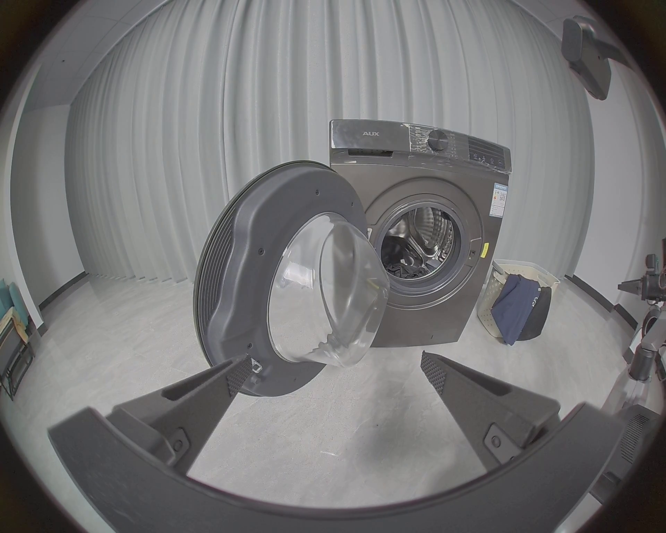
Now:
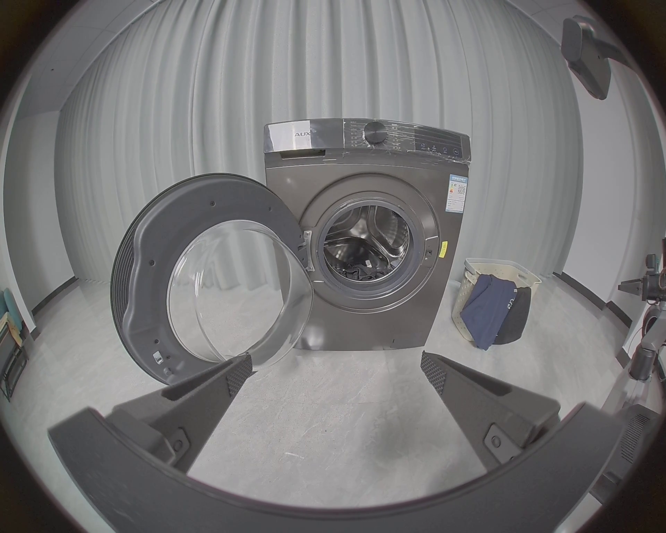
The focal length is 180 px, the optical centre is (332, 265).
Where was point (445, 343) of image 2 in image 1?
[474, 339]
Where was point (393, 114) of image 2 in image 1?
[427, 118]
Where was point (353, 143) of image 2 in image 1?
[418, 148]
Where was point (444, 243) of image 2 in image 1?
[486, 244]
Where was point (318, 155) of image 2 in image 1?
[385, 156]
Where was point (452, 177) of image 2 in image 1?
[496, 185]
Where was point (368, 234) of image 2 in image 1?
[407, 234]
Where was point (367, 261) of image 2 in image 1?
[402, 260]
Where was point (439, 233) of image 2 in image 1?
[482, 235]
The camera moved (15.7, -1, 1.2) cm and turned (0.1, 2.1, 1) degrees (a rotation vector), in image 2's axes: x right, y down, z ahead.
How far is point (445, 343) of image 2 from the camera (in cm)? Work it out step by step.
In image 1: (474, 339)
Lens distortion: too large to triangulate
Depth: about 74.3 cm
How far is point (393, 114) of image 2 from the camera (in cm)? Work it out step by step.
In image 1: (427, 118)
Lens distortion: too large to triangulate
Depth: about 75.0 cm
